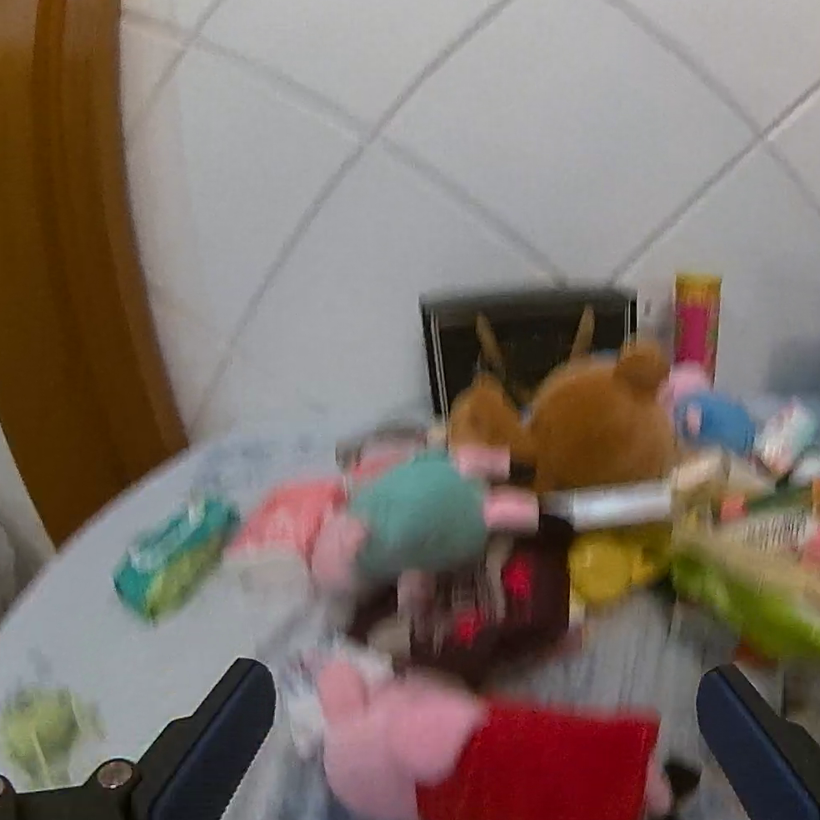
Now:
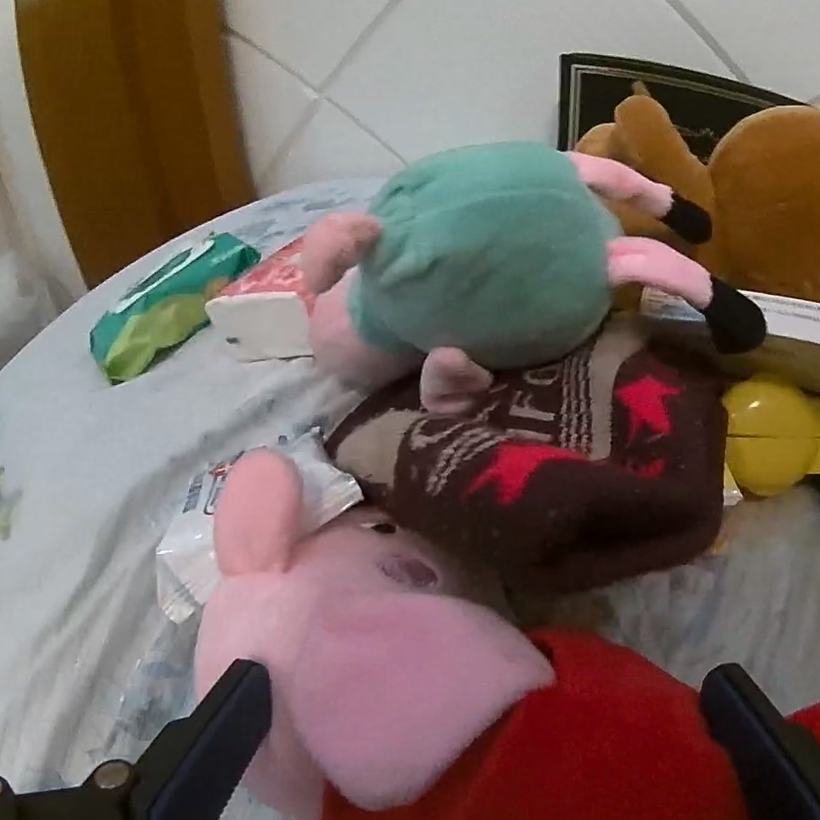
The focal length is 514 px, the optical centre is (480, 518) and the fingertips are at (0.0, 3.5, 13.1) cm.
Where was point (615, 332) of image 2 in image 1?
[496, 543]
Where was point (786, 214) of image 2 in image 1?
[577, 442]
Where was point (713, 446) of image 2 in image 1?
[561, 593]
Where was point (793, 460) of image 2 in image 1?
[619, 577]
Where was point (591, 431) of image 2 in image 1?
[495, 601]
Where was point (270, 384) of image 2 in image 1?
[285, 607]
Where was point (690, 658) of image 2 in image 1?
[584, 703]
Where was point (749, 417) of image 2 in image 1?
[584, 564]
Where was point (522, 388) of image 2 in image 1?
[454, 589]
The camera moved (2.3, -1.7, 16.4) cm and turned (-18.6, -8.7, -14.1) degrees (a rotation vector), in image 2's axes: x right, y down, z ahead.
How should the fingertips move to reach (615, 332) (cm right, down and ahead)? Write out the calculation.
In image 1: (496, 543)
Lens distortion: too large to triangulate
Depth: about 18.6 cm
Right of the camera: about 5.2 cm
Down from the camera: about -7.2 cm
Offset = (right, down, depth) - fingertips = (5.2, -7.2, 18.6) - (0.0, 3.5, 13.1) = (5.2, -10.7, 5.5) cm
Between the fingers? no
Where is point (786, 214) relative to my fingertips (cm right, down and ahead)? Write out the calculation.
In image 1: (577, 442)
Lens distortion: too large to triangulate
Depth: about 15.1 cm
Right of the camera: about 12.2 cm
Down from the camera: about -12.2 cm
Offset = (right, down, depth) - fingertips = (12.2, -12.2, 15.1) - (0.0, 3.5, 13.1) = (12.2, -15.7, 2.0) cm
Between the fingers? no
